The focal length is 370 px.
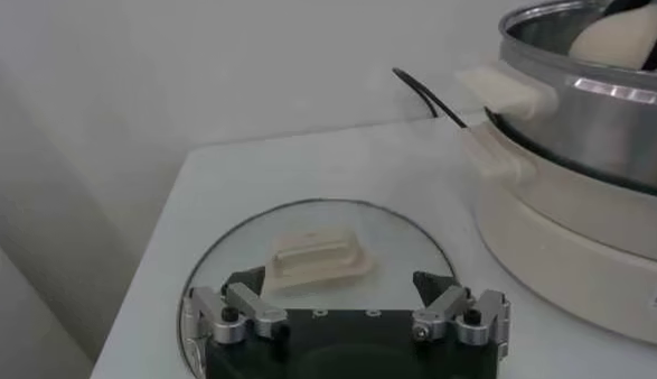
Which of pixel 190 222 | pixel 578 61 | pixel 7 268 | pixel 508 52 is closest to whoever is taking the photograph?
pixel 578 61

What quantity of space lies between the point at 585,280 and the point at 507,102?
162 mm

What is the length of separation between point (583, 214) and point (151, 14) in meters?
0.583

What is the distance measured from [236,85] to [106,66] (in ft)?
0.649

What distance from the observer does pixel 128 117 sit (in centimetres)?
60.2

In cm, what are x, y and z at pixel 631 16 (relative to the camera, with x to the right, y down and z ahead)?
(22.3, -12.7, 27.3)

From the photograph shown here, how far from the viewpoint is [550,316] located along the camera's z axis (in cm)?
33.6

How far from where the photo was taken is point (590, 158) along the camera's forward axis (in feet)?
0.857

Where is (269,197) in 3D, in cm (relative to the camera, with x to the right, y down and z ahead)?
(-8.2, 1.2, 50.6)

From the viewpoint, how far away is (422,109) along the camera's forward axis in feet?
2.162

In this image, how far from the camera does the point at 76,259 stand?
0.748 meters

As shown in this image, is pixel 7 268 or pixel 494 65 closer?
pixel 494 65

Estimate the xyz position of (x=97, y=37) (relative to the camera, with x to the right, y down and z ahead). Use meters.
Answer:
(-0.343, -0.225, 0.534)

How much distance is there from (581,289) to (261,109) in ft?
1.649

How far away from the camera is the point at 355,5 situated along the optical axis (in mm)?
553

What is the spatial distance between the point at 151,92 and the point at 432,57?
1.519ft

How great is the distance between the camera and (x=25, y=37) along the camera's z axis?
0.521 metres

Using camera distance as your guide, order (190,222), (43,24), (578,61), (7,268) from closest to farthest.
(578,61) → (190,222) → (43,24) → (7,268)

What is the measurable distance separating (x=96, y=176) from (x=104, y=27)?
0.864 feet

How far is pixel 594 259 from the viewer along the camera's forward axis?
0.954 ft

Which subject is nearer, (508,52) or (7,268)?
(508,52)

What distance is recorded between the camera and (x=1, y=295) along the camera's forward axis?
54.2 cm

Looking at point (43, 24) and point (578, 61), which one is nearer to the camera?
point (578, 61)
